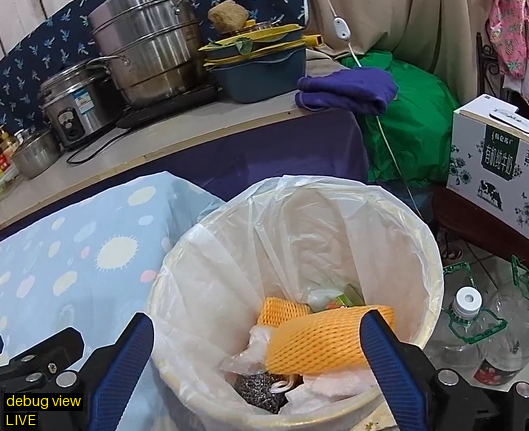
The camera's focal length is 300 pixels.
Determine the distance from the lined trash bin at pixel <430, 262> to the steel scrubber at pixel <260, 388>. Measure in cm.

21.3

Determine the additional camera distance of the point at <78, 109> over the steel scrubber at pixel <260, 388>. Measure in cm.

45.7

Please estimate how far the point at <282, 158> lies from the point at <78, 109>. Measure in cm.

62.8

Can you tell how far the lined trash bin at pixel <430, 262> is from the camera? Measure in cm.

20.5

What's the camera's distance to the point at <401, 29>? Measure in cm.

77.6

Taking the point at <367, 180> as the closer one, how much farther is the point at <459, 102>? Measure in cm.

11.3

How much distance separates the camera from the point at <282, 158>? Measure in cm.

67.7

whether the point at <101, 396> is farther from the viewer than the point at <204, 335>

No

